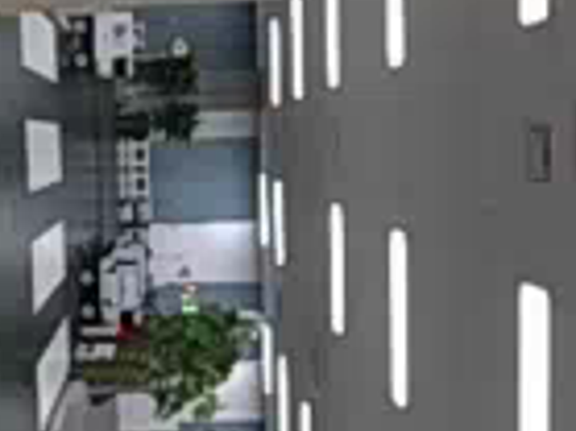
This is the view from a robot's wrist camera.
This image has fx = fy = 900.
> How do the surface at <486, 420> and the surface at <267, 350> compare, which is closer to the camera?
The surface at <486, 420> is the nearer one.
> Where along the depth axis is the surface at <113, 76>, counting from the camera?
I'd estimate 1002 centimetres.
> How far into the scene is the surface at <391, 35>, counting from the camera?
The depth is 677 centimetres.
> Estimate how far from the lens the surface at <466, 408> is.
Around 542 centimetres.
